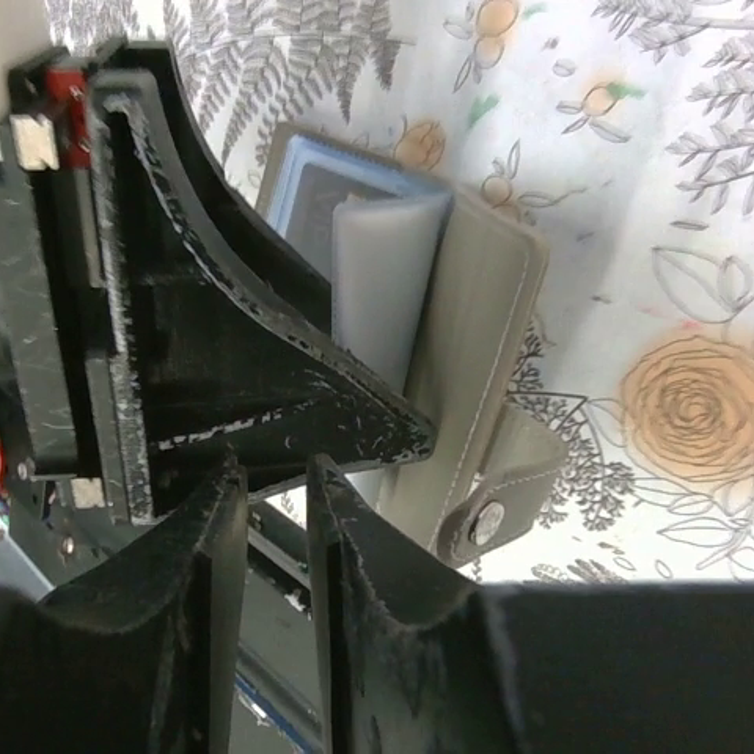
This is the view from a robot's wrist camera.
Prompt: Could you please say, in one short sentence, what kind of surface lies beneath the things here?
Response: It is a white surface with a pattern of orange flowers, leaves and ferns.

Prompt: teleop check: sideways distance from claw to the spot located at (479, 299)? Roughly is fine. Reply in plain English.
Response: From here, 49 mm to the right.

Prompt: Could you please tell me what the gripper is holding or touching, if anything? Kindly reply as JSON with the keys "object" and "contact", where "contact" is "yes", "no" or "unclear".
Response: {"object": "grey-beige wallet-like card holder with clear plastic sleeves", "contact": "unclear"}

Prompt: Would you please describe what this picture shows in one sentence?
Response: Scuffed black gripper parts reach over an open grey-beige wallet-like case with plastic sleeves and a snap-button strap, which lies on a cloth printed with flowers and ferns.

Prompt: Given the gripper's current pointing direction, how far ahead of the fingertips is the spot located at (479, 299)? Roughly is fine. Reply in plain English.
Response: Still 38 mm.

